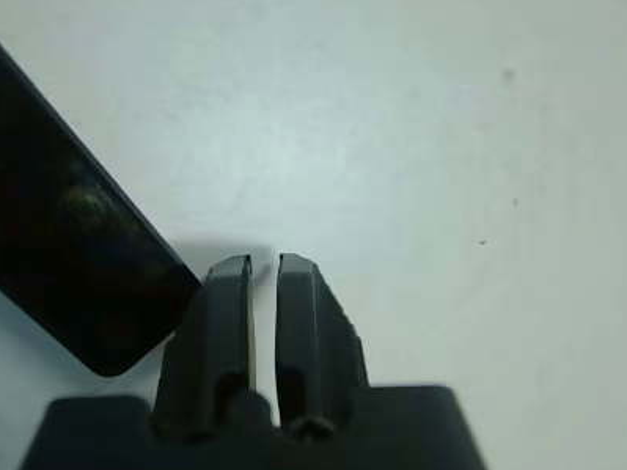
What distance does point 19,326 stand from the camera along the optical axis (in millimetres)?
91

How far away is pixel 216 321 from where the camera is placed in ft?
0.269

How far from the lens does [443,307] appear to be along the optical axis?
15.3 cm

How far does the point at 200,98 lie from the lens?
104mm

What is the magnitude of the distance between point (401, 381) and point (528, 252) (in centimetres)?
6.3

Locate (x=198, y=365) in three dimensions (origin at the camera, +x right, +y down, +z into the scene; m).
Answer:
(-0.019, 0.021, 0.073)

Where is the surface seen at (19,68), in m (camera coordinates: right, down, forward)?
(-0.051, -0.029, 0.079)

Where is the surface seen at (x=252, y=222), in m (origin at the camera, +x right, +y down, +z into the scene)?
(-0.015, -0.003, 0.115)

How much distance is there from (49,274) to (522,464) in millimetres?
195

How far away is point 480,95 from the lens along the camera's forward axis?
0.474 ft

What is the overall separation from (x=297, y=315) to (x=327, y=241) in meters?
0.044

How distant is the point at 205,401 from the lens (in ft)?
0.216

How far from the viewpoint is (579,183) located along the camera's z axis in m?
0.175

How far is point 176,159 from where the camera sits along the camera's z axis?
10.3cm

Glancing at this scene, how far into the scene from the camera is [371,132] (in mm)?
128

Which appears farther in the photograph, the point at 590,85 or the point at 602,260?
the point at 602,260

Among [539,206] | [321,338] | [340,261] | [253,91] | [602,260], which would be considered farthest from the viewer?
[602,260]

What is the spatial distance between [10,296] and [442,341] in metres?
0.126

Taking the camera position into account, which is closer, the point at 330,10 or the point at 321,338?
the point at 321,338

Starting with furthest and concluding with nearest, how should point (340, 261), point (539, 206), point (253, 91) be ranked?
point (539, 206) → point (340, 261) → point (253, 91)

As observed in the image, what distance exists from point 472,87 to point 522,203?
1.72 inches

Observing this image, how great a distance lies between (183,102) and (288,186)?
1.25 inches

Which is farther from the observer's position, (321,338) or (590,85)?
(590,85)
